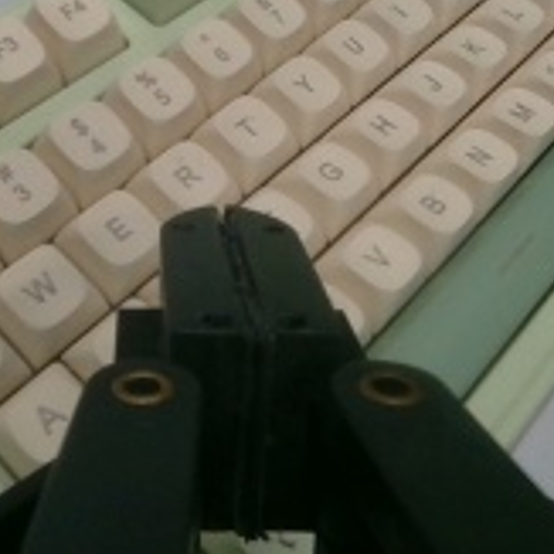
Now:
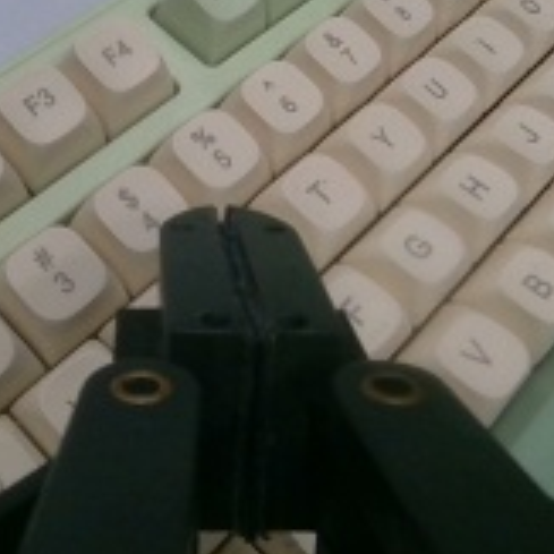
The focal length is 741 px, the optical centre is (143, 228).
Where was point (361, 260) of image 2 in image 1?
[283, 183]
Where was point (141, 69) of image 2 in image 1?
[94, 23]
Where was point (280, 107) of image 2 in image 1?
[214, 56]
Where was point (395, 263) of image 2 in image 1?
[312, 185]
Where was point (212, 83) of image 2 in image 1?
[157, 38]
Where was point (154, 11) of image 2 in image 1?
out of view
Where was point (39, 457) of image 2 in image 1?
out of view
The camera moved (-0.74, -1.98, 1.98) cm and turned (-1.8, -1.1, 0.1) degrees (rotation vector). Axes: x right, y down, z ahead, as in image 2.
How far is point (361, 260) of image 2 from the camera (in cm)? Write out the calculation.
In image 1: (283, 183)
Lens distortion: small
Corrected for the turn = (283, 183) rotated by (1.8, 1.1, -0.1) degrees = (298, 159)
Disparity in y = 159 - 260 = -101 px
Pixels from centre = 159 - 228 = -69 px
Depth = (focal length * move down - pixels from centre * move ahead) / disparity = (741 * (-1.98) - (-69) * 1.98) / (-101) = (-1467.18 - (-136.62)) / (-101) = -1330.56 / (-101) = 13.2 cm
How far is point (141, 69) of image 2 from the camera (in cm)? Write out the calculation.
In image 1: (94, 23)
Lens distortion: small
Corrected for the turn = (94, 23) rotated by (1.8, 1.1, -0.1) degrees = (108, -2)
Disparity in y = -2 - 69 = -71 px
Pixels from centre = -2 - 228 = -230 px
Depth = (focal length * move down - pixels from centre * move ahead) / disparity = (741 * (-1.98) - (-230) * 1.98) / (-71) = (-1467.18 - (-455.4)) / (-71) = -1011.78 / (-71) = 14.3 cm
